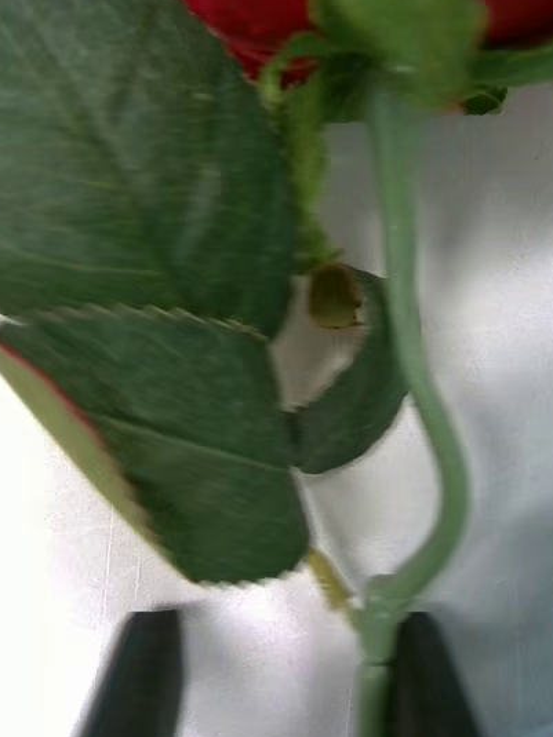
Find the distance between the spot at pixel column 293, row 689 and the camera. [cm] Roughly is fine. Write numbers in words.
Answer:
eleven centimetres
Tell me the distance from the viewpoint to the spot at pixel column 527, row 379. [cm] Roughly is fine. Write numbers in words.
Answer:
ten centimetres
Point to a rose stem. Answer "skip" if you can't see it.
Answer:
column 418, row 372
